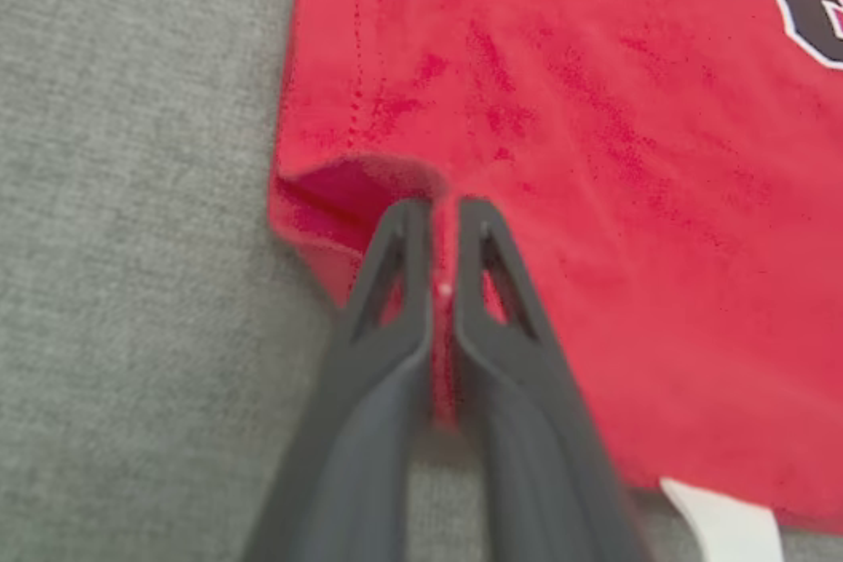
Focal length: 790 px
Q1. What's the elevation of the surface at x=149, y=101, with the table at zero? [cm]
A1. 0.0

